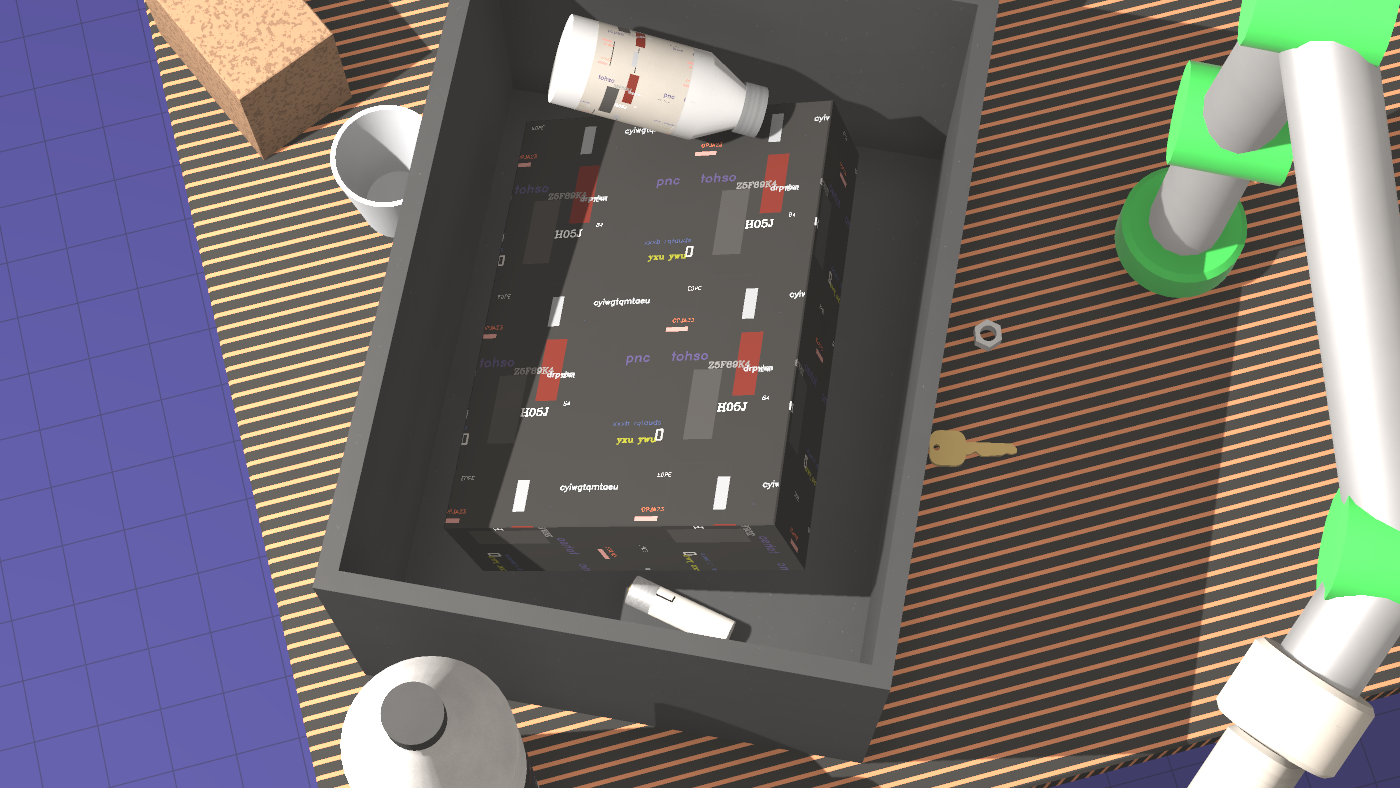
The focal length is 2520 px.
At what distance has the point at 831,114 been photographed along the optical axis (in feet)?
4.800

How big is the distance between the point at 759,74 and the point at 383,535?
0.366m

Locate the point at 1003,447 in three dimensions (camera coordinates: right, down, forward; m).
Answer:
(0.186, 0.033, 1.542)

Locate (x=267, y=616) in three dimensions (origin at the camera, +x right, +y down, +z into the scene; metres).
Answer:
(-0.408, 0.210, 2.371)

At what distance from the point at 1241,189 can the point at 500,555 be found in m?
0.477

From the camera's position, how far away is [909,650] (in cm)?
150.5

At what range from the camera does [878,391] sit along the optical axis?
1552 mm

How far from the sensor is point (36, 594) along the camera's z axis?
7.798 ft

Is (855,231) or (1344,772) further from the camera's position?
(1344,772)

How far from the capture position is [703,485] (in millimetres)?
1369

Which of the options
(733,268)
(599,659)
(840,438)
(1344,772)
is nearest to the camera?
(599,659)

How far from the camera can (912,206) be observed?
1590mm

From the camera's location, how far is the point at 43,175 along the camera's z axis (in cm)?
250.9

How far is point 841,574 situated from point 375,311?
334 mm

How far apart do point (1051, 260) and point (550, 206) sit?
32.3 centimetres

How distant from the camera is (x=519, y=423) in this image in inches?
56.19

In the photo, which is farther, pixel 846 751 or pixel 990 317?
pixel 990 317
